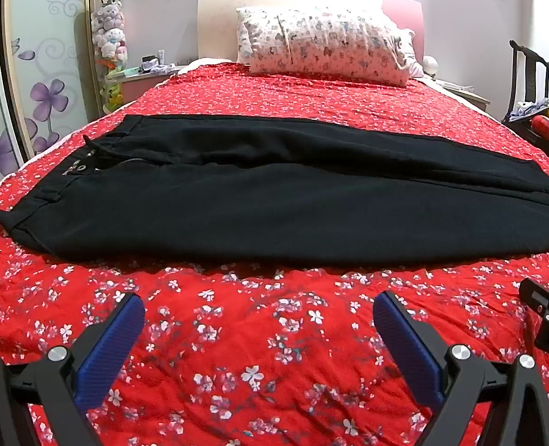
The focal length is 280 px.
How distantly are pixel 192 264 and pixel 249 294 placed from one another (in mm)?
56

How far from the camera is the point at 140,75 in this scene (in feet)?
4.403

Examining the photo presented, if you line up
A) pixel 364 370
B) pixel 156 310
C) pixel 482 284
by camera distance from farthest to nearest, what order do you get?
pixel 482 284 → pixel 156 310 → pixel 364 370

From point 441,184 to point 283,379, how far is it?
1.078 feet

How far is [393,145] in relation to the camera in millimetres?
374

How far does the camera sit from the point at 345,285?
186 mm

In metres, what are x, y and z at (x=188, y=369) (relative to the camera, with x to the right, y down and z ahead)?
(-0.044, 0.078, 0.127)

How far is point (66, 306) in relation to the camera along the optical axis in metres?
0.146

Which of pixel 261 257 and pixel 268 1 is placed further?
pixel 268 1

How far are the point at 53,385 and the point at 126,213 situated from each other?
218mm

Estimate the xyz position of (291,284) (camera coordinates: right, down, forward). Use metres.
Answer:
(0.011, 0.041, 0.184)

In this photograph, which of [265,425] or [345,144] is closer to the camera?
[265,425]

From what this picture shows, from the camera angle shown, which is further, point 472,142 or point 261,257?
point 472,142

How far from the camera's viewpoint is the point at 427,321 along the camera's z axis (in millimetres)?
148

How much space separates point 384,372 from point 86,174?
41.7cm

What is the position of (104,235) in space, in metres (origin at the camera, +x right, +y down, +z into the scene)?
(-0.141, 0.011, 0.199)

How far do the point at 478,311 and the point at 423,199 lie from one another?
0.549 ft

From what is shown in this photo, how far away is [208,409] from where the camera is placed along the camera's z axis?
0.364ft

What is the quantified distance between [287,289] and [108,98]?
201.2 centimetres

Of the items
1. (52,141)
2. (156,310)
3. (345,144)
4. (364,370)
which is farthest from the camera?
(52,141)

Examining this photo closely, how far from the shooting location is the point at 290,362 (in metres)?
0.130

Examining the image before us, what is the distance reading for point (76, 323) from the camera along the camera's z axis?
13.7cm

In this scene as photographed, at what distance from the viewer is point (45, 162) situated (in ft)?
1.232
